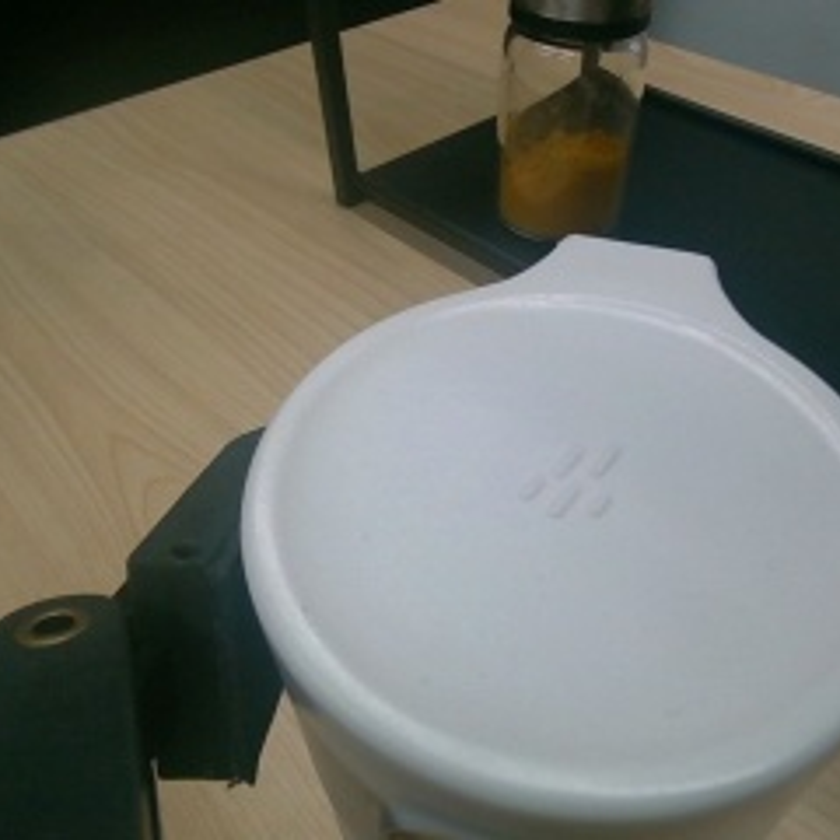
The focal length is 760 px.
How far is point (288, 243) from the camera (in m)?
0.370
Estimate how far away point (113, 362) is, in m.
0.309
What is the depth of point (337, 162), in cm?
37.6
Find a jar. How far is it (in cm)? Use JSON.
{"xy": [575, 40], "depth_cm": 28.5}
